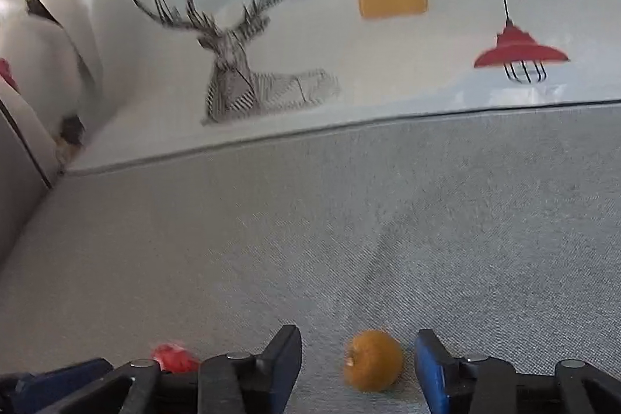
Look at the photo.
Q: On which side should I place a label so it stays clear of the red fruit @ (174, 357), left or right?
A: right
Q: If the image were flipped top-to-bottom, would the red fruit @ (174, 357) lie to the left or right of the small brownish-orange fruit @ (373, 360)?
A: left
